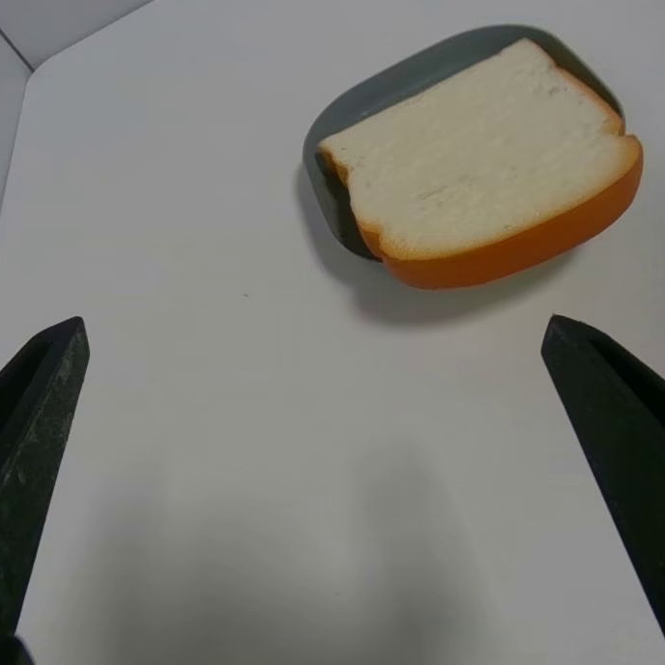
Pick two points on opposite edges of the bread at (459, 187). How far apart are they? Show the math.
Actual size ≈ 10.3 cm
Opposite edges: (362, 236), (613, 110)
Size in pixels = sqrt((613 - 362)^2 + (236 - 110)^2) = 281 px
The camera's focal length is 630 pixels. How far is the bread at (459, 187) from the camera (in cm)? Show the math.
Depth = focal length * actual size / size in pixels = 630 * 10.3 / 281 = 23.1 cm
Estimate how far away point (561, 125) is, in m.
0.24
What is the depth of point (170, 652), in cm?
25.0
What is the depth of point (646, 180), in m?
0.26
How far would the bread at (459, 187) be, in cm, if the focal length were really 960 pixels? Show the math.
Depth = focal length * actual size / size in pixels = 960 * 10.3 / 281 = 35.2 cm
